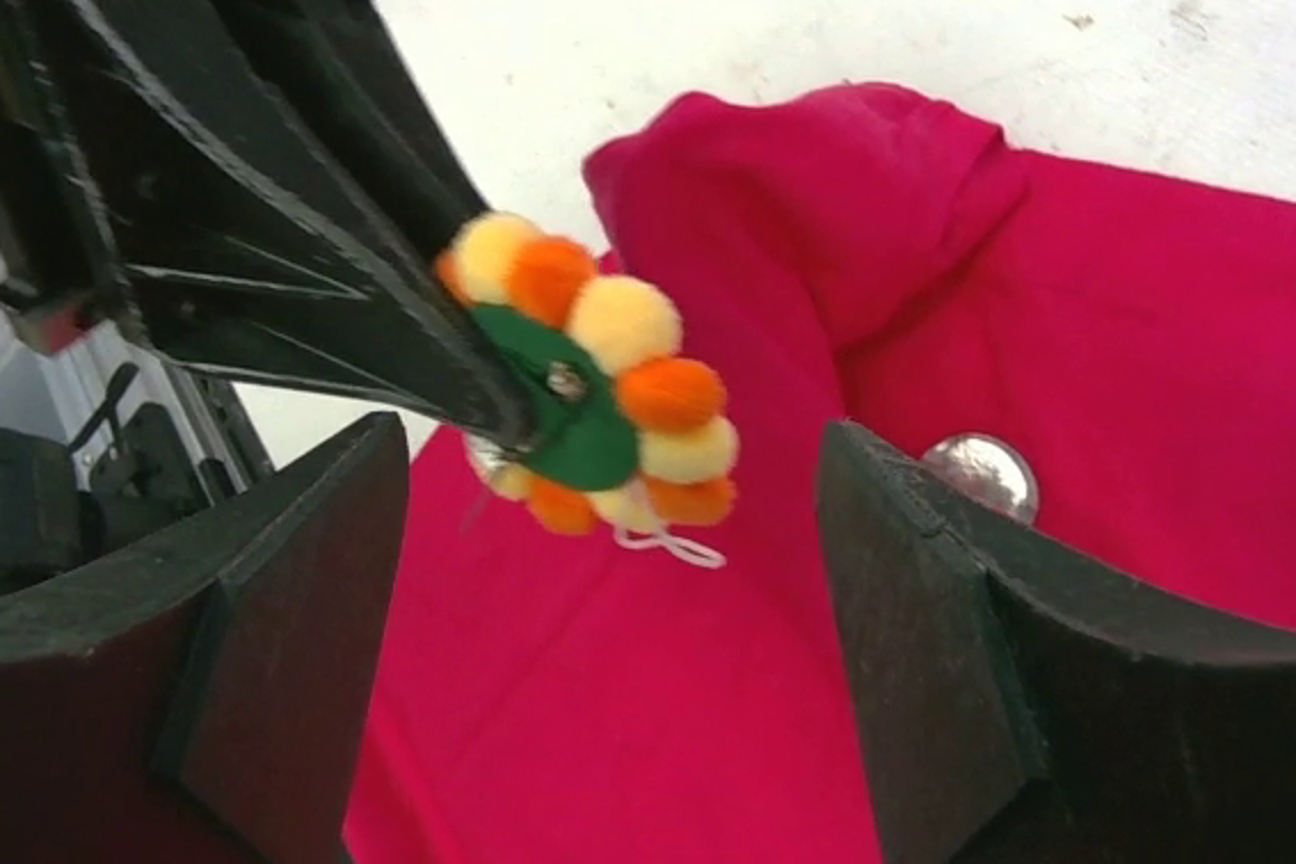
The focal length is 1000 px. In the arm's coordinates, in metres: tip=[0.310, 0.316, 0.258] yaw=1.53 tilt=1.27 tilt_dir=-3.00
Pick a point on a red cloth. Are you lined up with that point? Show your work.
Red cloth: at (1292, 396)
Spot straight below the gripper: (665, 456)
Offset right in the image ≈ 0.108 m
Offset up in the image ≈ 0.046 m
Image right, in the arm's axes = (cos(yaw), sin(yaw)) = (cos(1.53), sin(1.53)) = (0.041, 0.999)
Image up, in the arm's axes = (-sin(yaw), cos(yaw)) = (-0.999, 0.041)
Move = offset right × image right + offset up × image up = 0.108 × (0.041, 0.999) + 0.046 × (-0.999, 0.041) = (-0.042, 0.110) m
New position = tip + move = (0.310, 0.316) + (-0.042, 0.110) = (0.268, 0.426) m
Distance to move = √((-0.042)² + 0.110²) = 0.118 m
Lined up (within 0.02 m)? 0.118 ≥ 0.02, so no
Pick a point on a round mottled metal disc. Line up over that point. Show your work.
Round mottled metal disc: at (974, 462)
Spot straight below the gripper: (665, 456)
Offset right in the image ≈ 0.008 m
Offset up in the image ≈ 0.035 m
Image right, in the arm's axes = (cos(yaw), sin(yaw)) = (cos(1.53), sin(1.53)) = (0.041, 0.999)
Image up, in the arm's axes = (-sin(yaw), cos(yaw)) = (-0.999, 0.041)
Move = offset right × image right + offset up × image up = 0.008 × (0.041, 0.999) + 0.035 × (-0.999, 0.041) = (-0.035, 0.009) m
New position = tip + move = (0.310, 0.316) + (-0.035, 0.009) = (0.275, 0.325) m
Distance to move = √((-0.035)² + 0.009²) = 0.036 m
Lined up before the move (within 0.02 m)? 0.036 ≥ 0.02, so no
